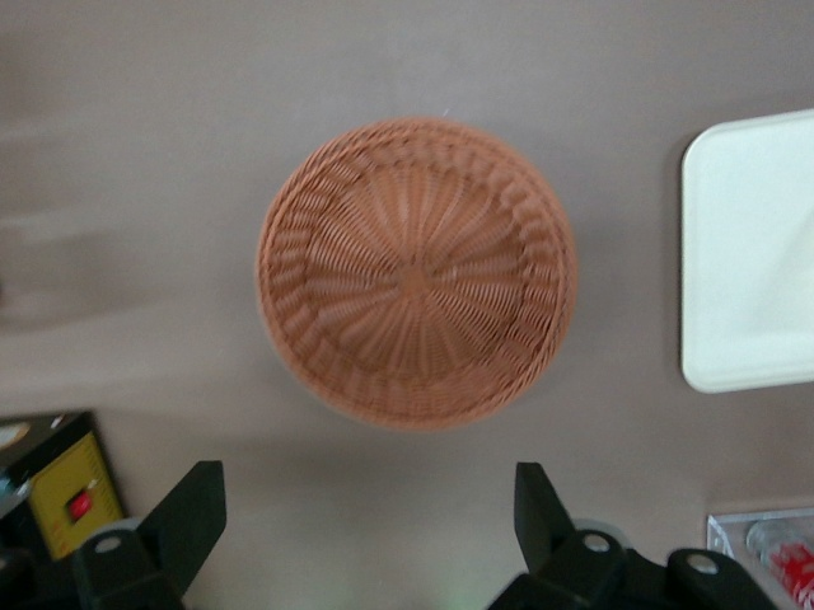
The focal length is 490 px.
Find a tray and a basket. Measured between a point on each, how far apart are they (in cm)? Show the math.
Tray: at (751, 254), depth ≈ 48.0 cm
Basket: at (415, 272), depth ≈ 48.9 cm
Gap across the image ≈ 32.9 cm
Depth gap = 48.9 − 48.0 = 0.9 cm
Distance = √(gap across the image² + depth gap²) = √(32.9² + 0.9²) = 32.9 cm
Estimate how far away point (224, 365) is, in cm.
54.5
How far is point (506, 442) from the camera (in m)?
0.556
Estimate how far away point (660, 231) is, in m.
0.479
